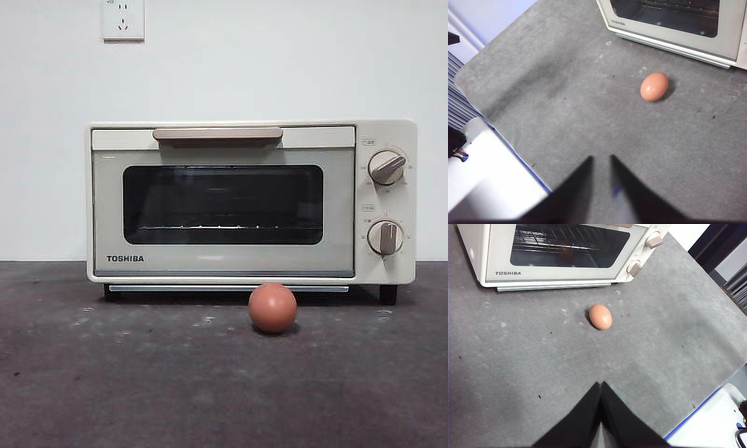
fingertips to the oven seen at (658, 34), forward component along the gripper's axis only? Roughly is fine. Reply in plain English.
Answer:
Looking down the gripper's axis, the fingertips are behind the oven seen at (658, 34) by 0.33 metres.
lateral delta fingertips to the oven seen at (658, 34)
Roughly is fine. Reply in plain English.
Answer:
The sideways correction needed to align the end effector with the oven seen at (658, 34) is 0.11 metres right.
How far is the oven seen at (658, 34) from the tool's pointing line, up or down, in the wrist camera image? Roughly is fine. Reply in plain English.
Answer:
The gripper's vertical error to the oven seen at (658, 34), expressed in its own frame, is 0.06 metres up.
